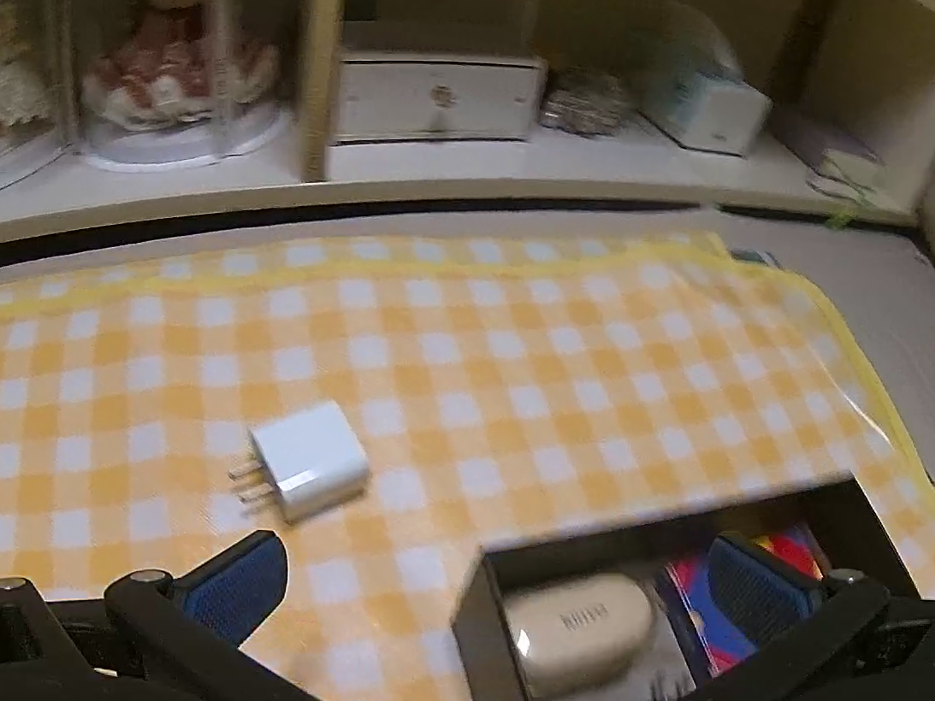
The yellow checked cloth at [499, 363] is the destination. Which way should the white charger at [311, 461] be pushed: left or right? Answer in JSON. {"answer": "right"}
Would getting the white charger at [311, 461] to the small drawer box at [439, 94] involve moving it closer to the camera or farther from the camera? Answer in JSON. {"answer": "farther"}
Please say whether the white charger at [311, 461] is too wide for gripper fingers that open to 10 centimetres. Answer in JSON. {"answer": false}
